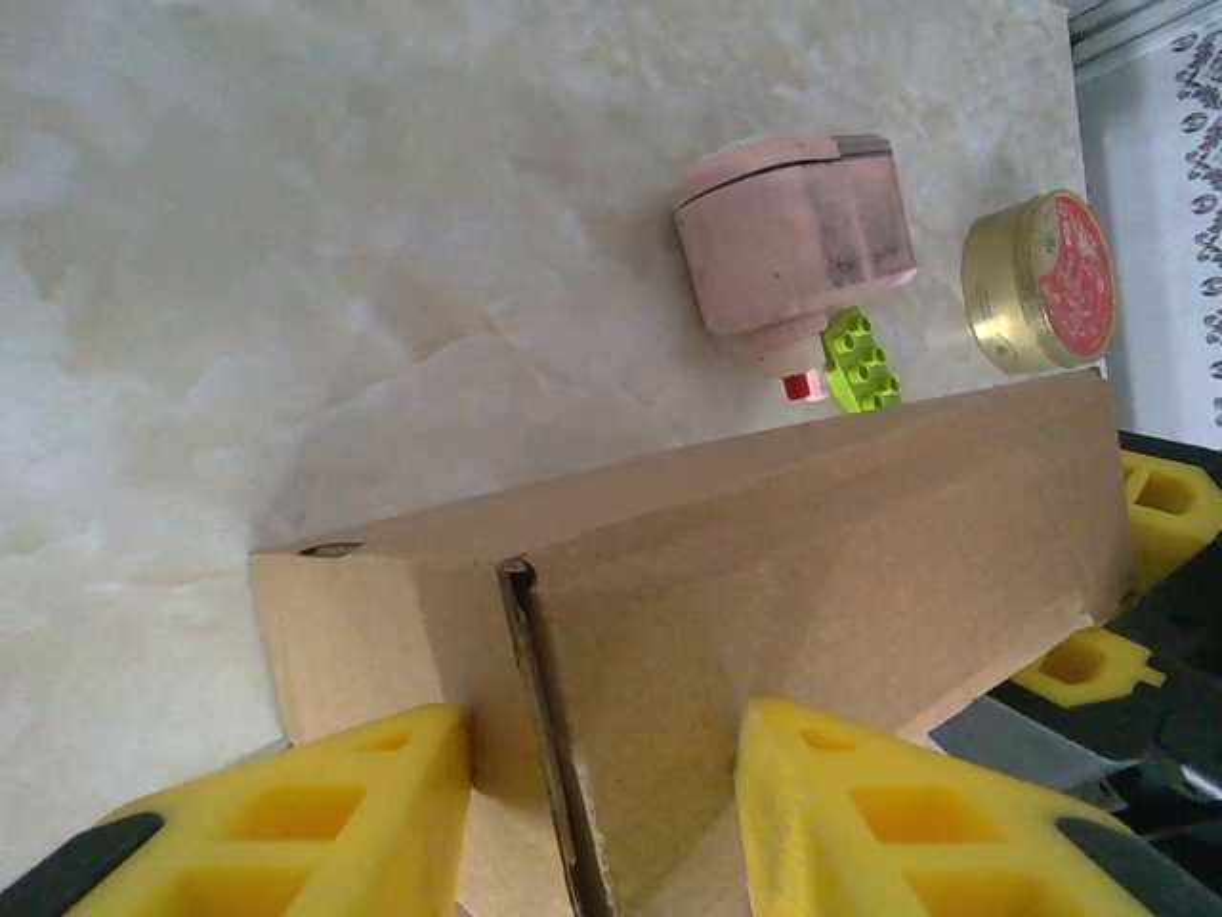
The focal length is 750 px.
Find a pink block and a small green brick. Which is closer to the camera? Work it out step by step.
Pink block: pixel (793, 230), depth ~ 25.8 cm
Small green brick: pixel (860, 362), depth ~ 33.8 cm
Compare the depths: 25.8 < 33.8
Closer to the camera: pink block
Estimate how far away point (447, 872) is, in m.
0.084
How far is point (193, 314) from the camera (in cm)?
19.9
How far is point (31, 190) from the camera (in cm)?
18.1
